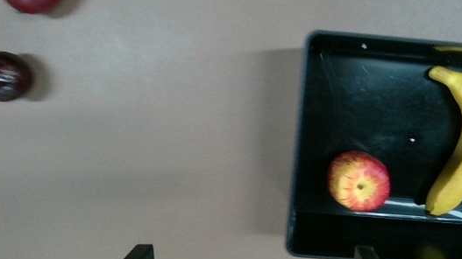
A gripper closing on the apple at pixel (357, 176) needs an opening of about 7.1 centimeters.
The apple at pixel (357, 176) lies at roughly 39.1 centimeters from the camera.
